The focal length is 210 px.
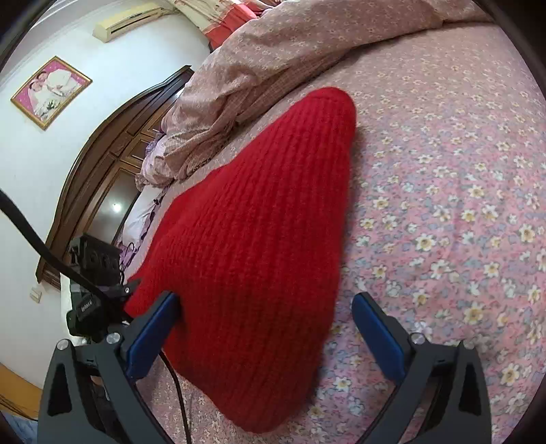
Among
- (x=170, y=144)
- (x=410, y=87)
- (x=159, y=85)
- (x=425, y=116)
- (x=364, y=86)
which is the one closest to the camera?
(x=425, y=116)

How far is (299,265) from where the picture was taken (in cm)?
9.4

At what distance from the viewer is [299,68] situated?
28.9cm

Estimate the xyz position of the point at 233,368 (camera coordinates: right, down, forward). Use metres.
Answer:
(-0.015, 0.065, 0.085)

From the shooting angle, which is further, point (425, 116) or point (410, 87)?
point (410, 87)

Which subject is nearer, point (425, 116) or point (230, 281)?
point (230, 281)

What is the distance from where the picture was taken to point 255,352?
0.085 meters

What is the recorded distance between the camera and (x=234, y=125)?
46.2 centimetres

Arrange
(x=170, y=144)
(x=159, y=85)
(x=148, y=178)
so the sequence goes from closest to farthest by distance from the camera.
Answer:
(x=170, y=144), (x=148, y=178), (x=159, y=85)

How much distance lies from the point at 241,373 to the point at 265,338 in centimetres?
2.4

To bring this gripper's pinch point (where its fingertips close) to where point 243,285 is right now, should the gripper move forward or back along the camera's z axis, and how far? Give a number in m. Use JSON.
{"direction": "back", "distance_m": 0.042}

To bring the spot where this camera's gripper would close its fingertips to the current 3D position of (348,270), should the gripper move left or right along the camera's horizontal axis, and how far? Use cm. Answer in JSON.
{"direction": "right", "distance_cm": 5.2}

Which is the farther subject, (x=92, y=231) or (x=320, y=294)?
(x=92, y=231)

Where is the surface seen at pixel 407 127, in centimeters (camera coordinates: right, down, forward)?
(12.6, -9.3, 13.2)

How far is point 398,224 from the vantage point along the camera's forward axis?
0.360 ft

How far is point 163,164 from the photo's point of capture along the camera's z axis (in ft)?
2.452

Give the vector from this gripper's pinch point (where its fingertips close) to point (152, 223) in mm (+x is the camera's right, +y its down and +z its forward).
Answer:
(-426, -76, 590)

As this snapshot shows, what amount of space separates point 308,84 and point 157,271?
0.384 meters

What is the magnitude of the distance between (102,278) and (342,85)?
1.425ft

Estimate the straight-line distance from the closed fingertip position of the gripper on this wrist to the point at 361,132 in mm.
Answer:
173

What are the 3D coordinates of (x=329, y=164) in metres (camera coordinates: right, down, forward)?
(0.040, -0.041, 0.116)

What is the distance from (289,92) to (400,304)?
16.13 inches

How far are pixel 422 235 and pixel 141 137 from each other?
5.280 feet

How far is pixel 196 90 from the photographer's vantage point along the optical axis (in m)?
0.428

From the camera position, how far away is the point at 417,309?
7.8cm

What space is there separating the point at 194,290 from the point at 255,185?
0.060 metres

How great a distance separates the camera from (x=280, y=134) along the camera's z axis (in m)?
0.123
